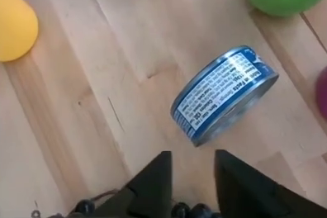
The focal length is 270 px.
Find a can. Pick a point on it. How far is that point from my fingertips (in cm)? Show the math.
Where the fingertips would meet: at (199, 165), depth ≈ 10.9 cm
Can: at (224, 95), depth ≈ 17.8 cm
Ahead = object depth − fingertip depth = 17.8 − 10.9 = 6.9 cm
Right of the fingertips ≈ 2.3 cm
Down from the fingertips ≈ -3.4 cm
Total distance = √(ahead² + right² + down²) = √(6.9² + 2.3² + (-3.4)²) = 8.0 cm
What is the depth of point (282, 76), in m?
0.259
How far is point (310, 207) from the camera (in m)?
0.063
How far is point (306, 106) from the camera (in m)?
0.252
